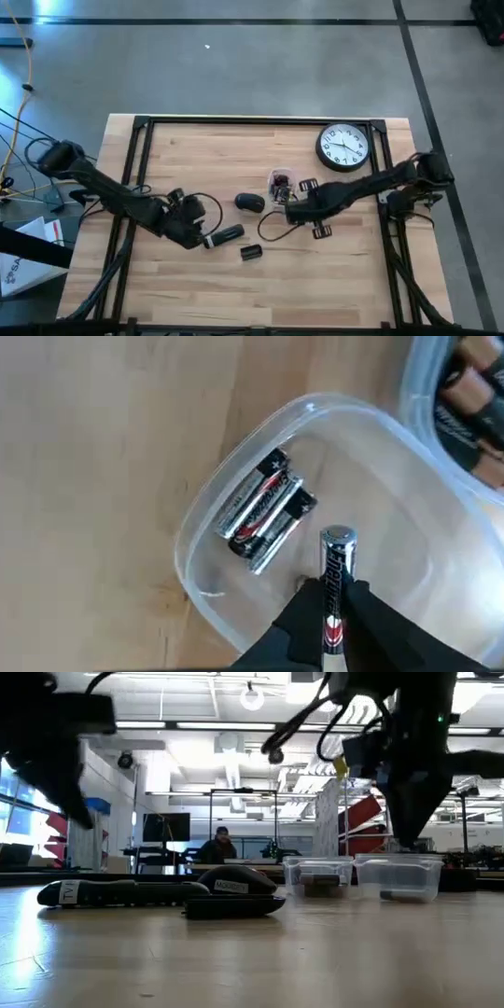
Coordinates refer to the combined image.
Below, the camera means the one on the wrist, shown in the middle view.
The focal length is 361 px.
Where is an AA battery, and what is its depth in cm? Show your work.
Position in the image: (336, 562)
Edges: (338, 525), (338, 653)
Size in the image = 653 − 525 = 128 px
Real size ≈ 3.6 cm
Depth = focal length × real size ÷ size in the image = 361 × 3.6 ÷ 128 = 10.2 cm
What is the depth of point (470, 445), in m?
0.157
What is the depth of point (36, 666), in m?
0.158
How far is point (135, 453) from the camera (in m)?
0.140
